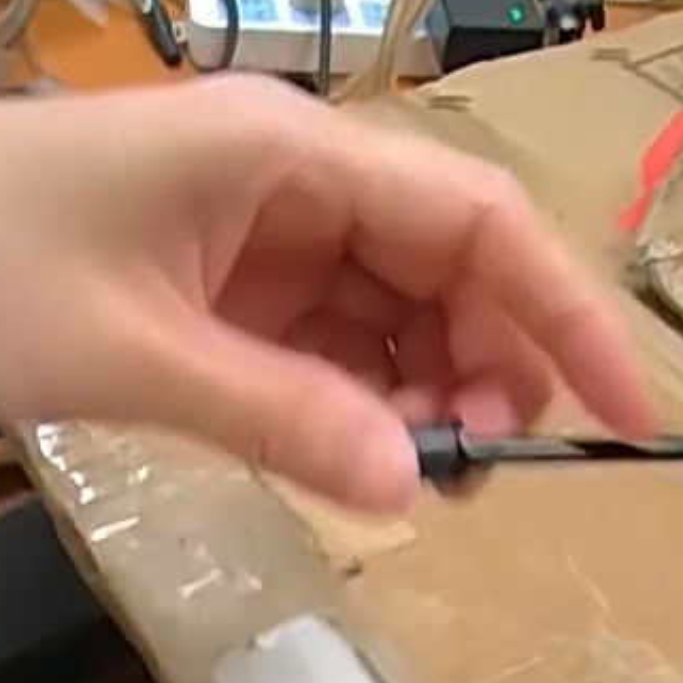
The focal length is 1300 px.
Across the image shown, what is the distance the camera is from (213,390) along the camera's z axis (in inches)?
7.72

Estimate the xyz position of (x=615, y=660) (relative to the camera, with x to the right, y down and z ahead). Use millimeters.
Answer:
(55, 63, 268)

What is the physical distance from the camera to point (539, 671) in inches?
10.45

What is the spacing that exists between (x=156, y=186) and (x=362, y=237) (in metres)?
0.04

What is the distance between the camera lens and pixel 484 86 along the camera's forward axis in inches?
17.75

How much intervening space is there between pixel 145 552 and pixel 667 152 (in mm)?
195

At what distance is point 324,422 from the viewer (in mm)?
195

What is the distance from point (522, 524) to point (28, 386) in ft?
0.44

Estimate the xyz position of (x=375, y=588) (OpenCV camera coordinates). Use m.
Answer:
(0.007, 0.051, 0.278)

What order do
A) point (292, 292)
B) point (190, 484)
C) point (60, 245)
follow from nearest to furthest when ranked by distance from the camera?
point (60, 245)
point (292, 292)
point (190, 484)

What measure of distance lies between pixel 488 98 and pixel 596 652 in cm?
22.8

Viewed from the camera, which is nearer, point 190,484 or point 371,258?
point 371,258

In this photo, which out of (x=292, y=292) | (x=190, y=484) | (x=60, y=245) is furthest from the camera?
(x=190, y=484)

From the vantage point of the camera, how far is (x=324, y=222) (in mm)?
205

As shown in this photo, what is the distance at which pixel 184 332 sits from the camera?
19.6cm

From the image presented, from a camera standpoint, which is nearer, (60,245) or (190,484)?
(60,245)

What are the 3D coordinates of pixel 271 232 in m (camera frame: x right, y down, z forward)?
(-0.011, -0.017, 0.205)

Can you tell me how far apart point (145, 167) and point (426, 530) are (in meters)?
0.13

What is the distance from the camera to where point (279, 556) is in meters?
0.28

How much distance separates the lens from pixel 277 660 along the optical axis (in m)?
0.25

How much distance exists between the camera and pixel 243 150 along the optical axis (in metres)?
0.19

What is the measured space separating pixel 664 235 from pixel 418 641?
0.503 ft
